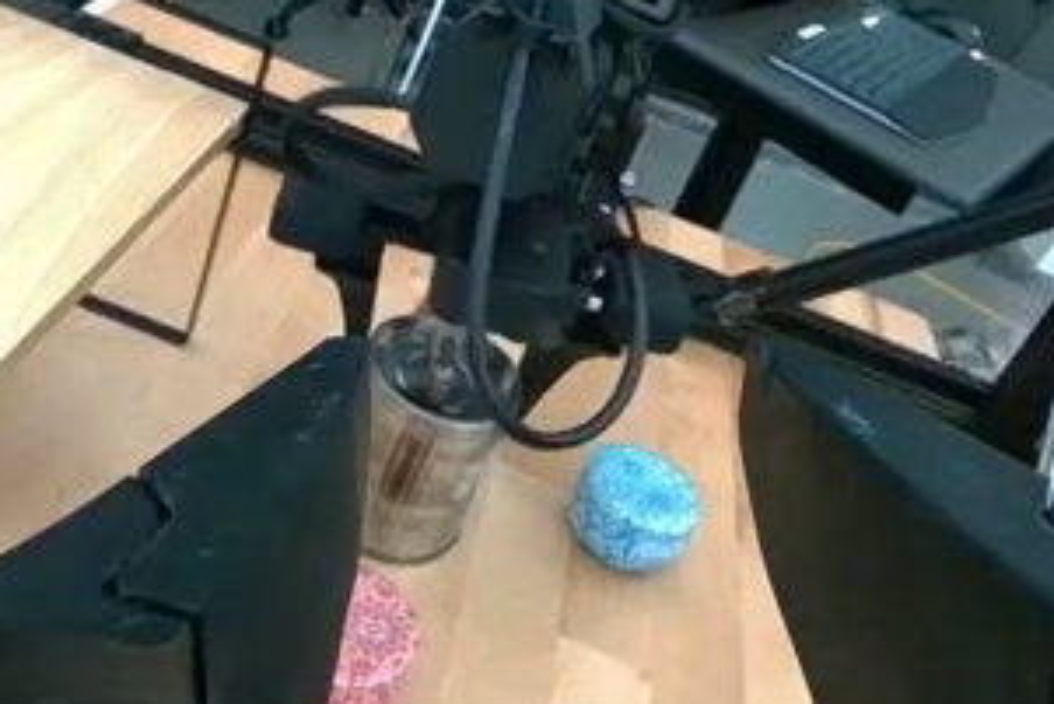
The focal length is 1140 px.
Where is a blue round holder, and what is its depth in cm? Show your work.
Pixel: (635, 509)
Opposite edges: (578, 482), (688, 537)
Span in pixels = √((688 − 578)² + (537 − 482)²) = 123 px
Actual span ≈ 5.9 cm
Distance from the camera = focal length × actual span ÷ span in pixels = 1140 × 5.9 ÷ 123 = 54.7 cm
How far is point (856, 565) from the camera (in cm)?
8.2
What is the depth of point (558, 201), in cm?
43.9
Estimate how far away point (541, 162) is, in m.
0.392
